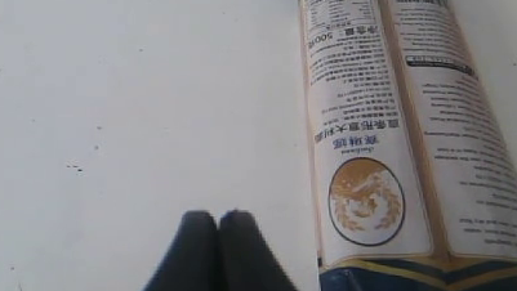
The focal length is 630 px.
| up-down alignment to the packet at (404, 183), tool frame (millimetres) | down 53 |
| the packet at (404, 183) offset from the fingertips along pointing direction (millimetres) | 124 |
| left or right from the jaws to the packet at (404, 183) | right |
